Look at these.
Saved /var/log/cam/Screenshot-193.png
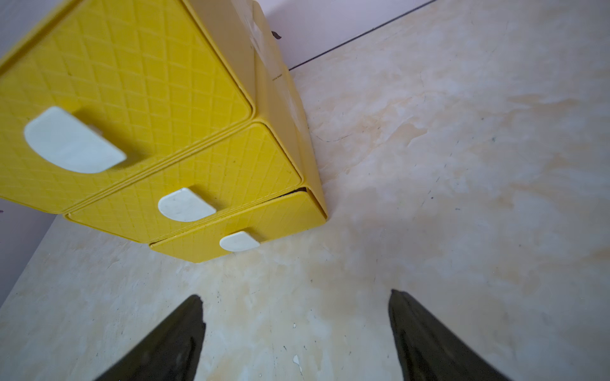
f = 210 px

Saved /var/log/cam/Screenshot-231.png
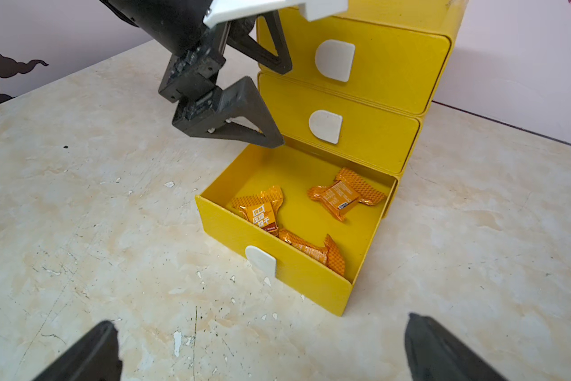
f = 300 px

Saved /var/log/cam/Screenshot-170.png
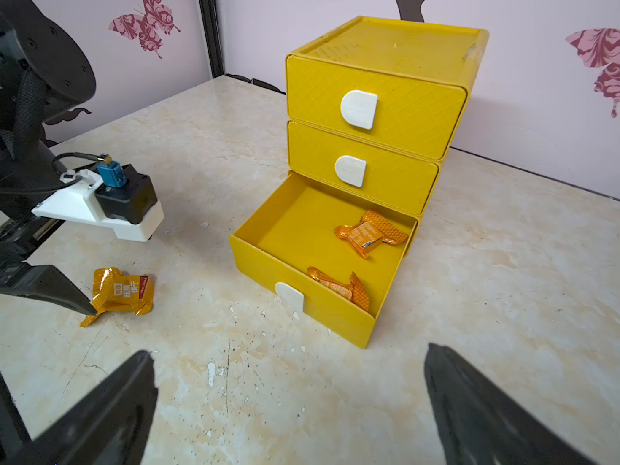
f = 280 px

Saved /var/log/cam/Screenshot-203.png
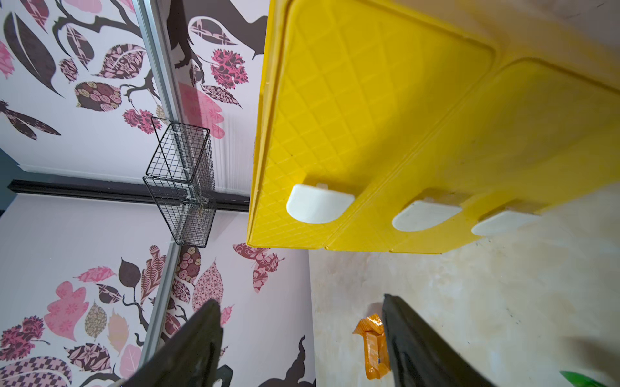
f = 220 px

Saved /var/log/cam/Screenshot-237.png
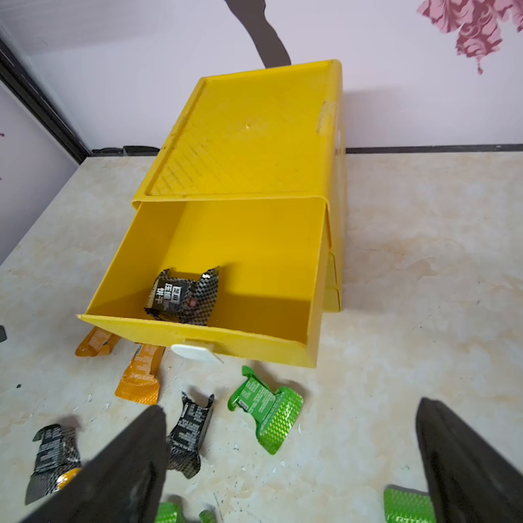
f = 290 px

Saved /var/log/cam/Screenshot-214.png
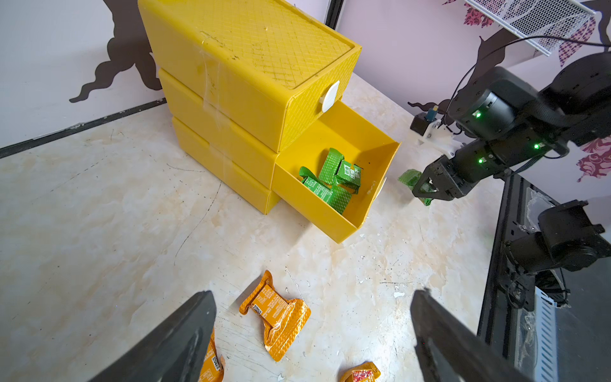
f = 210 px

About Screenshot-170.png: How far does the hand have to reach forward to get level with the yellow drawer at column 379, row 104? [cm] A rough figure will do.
24
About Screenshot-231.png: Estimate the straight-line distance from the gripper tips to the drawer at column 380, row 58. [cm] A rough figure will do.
26
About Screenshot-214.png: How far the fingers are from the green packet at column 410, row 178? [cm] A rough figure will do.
43
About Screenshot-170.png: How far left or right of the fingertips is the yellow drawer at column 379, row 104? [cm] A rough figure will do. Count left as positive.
-9
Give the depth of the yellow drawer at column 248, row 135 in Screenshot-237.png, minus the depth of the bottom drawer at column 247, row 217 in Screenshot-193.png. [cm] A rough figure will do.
10
